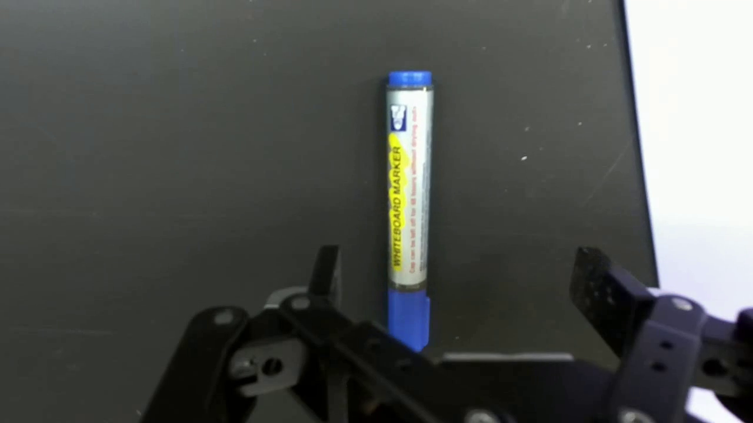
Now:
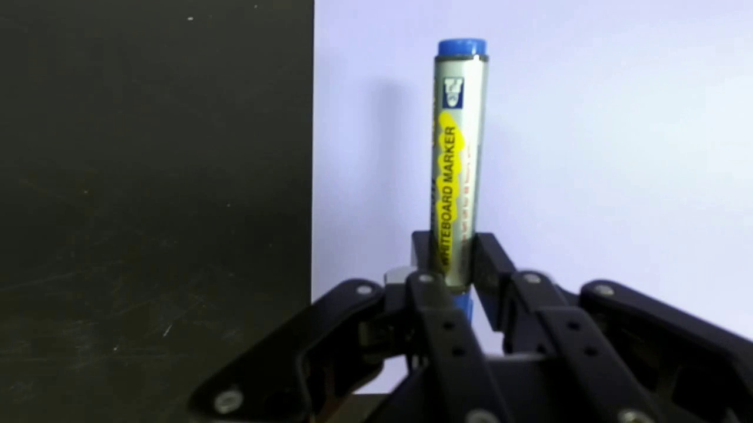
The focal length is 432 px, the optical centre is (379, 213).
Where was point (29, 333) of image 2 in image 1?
out of view
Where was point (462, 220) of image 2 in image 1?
moved
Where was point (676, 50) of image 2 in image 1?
out of view
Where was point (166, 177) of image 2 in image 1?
[522, 298]
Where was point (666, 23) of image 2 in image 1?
out of view
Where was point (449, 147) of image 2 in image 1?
moved
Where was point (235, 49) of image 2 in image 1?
[567, 167]
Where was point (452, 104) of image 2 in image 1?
moved
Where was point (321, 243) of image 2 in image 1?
hidden
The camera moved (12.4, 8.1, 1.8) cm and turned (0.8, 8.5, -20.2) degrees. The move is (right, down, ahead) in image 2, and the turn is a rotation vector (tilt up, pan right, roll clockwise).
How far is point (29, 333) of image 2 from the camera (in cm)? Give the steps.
Match in image 1: out of view, so can't triangulate
Depth ≈ 22.7 cm
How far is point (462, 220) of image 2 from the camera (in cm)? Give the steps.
Match in image 1: it moved, so can't triangulate
Depth ≈ 15.6 cm
